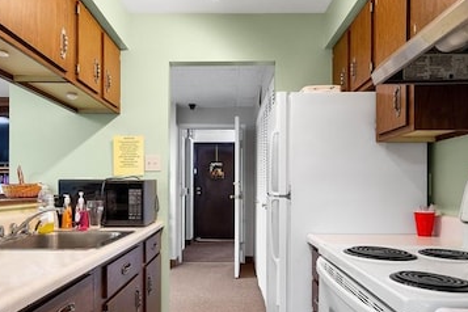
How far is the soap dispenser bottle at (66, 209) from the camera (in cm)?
230.9
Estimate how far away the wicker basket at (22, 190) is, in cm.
218.9
